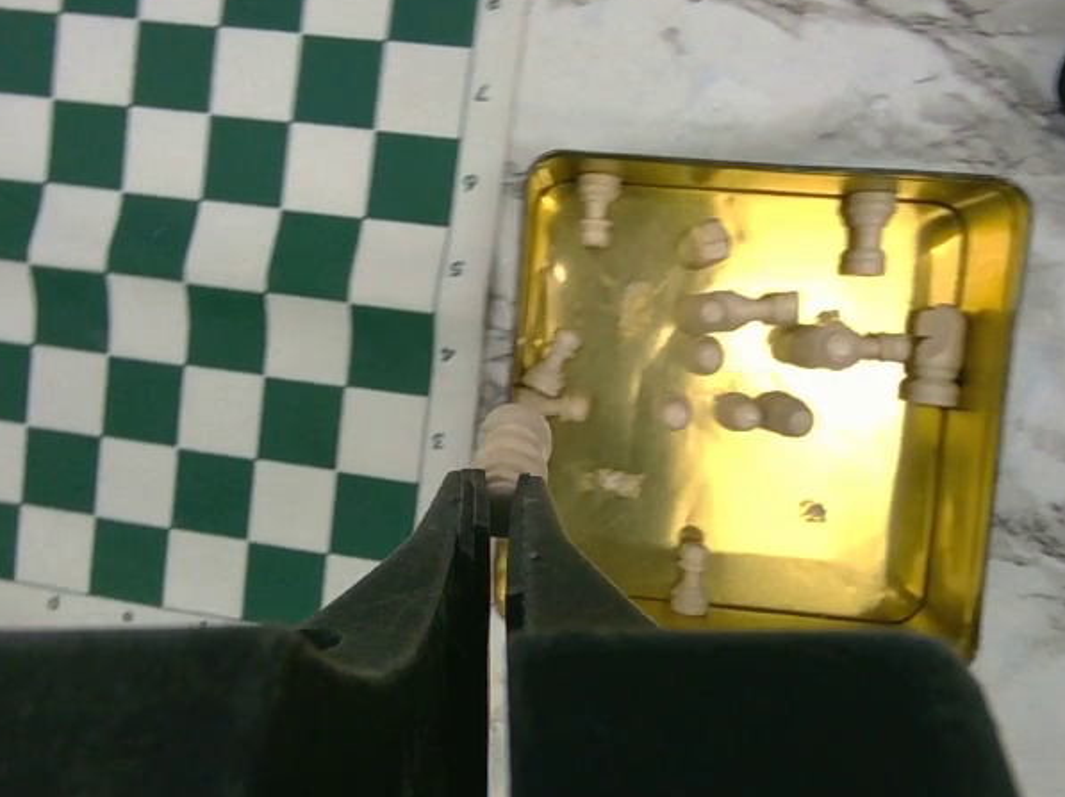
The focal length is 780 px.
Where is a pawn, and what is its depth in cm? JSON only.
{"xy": [546, 377], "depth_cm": 30.7}
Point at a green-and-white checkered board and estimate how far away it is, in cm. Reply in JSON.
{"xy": [147, 204], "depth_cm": 33.7}
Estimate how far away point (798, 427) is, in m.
0.288
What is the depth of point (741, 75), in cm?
30.9
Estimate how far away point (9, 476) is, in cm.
35.3
